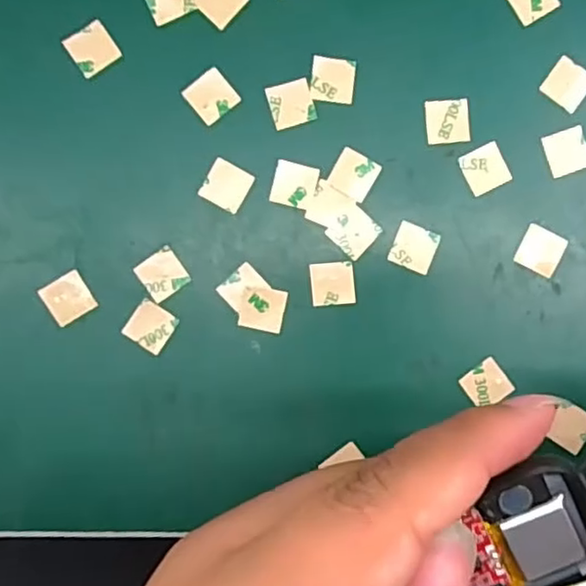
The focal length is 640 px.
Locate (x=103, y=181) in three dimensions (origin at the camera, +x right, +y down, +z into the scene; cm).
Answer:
(-6.7, -4.0, 24.0)

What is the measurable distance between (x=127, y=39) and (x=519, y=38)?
0.14m

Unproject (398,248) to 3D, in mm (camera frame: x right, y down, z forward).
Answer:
(38, -16, 231)

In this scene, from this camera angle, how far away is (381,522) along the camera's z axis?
118 mm

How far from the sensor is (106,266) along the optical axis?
0.785 ft

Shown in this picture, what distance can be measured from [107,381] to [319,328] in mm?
80

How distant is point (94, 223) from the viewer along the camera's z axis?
240 millimetres

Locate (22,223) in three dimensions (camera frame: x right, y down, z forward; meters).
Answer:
(-0.095, -0.025, 0.241)

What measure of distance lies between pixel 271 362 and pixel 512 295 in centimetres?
9.1

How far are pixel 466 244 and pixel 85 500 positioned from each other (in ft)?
0.55

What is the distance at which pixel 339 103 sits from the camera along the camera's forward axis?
0.766 feet

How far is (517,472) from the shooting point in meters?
0.13

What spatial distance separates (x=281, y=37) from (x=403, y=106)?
1.97 inches

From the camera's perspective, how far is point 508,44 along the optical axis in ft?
0.75

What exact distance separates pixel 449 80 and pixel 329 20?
0.05 meters

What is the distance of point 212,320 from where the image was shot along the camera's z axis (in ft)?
0.77

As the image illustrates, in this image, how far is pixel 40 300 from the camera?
0.788ft

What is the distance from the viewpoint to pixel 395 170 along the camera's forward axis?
0.23 metres
